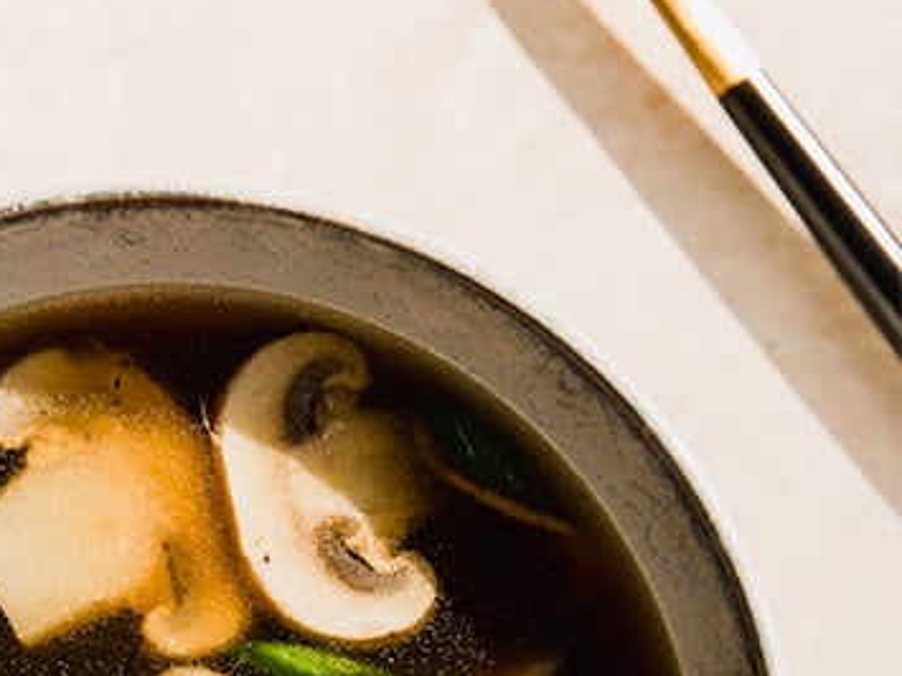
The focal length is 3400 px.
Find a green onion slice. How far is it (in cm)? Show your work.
Position in the image: (306, 664)
Edges: (232, 654), (387, 674)
Apparent size = sqrt((387 - 232)**2 + (674 - 654)**2) = 156 px
Physical size ~ 1.8 cm
Depth = focal length * physical size / apparent size = 3400 * 1.8 / 156 = 39.2 cm
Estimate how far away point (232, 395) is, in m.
0.39
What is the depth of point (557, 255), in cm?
42.9
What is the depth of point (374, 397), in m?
0.39
